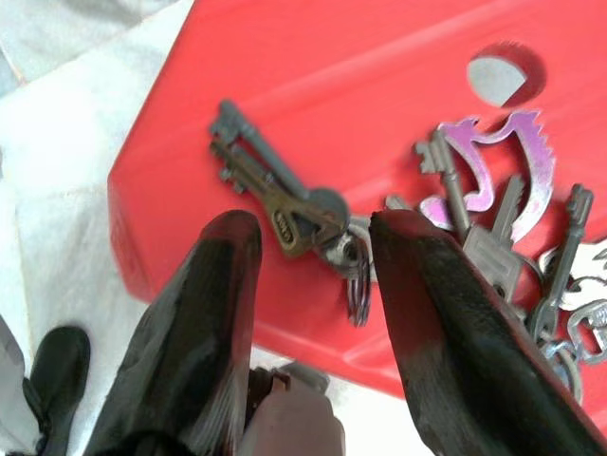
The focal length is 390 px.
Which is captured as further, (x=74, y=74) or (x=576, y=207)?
(x=74, y=74)

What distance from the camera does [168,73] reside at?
147 mm

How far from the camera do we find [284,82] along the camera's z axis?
14.6 cm

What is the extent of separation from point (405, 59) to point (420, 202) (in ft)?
0.184

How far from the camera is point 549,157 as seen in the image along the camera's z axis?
137 millimetres

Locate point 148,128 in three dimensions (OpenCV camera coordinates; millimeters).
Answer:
(-59, -37, 146)

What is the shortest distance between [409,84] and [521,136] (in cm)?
4.5

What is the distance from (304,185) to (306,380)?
0.183 meters

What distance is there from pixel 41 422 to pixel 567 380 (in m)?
0.594

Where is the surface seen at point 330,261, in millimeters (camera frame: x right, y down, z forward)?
(9, 12, 127)

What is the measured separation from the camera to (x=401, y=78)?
0.145m

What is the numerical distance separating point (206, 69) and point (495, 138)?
0.365 ft

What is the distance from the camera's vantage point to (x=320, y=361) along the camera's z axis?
134 millimetres

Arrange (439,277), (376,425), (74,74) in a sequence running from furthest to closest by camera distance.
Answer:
(74,74) > (376,425) > (439,277)

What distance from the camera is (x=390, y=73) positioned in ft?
0.478

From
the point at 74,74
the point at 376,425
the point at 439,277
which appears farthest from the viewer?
the point at 74,74

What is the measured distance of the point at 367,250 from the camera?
124mm

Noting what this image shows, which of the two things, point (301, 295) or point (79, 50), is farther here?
point (79, 50)

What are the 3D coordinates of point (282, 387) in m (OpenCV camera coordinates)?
(-0.014, 0.109, 0.259)

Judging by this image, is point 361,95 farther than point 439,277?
Yes

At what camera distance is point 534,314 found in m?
0.126

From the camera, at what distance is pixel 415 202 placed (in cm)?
14.0
